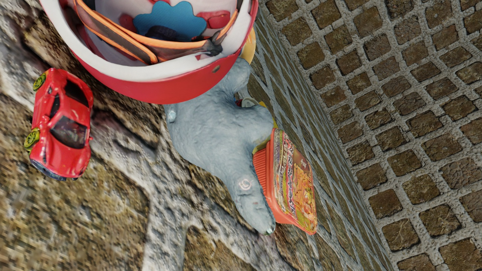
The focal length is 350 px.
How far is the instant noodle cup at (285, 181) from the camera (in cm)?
66.1
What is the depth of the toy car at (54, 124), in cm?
29.6
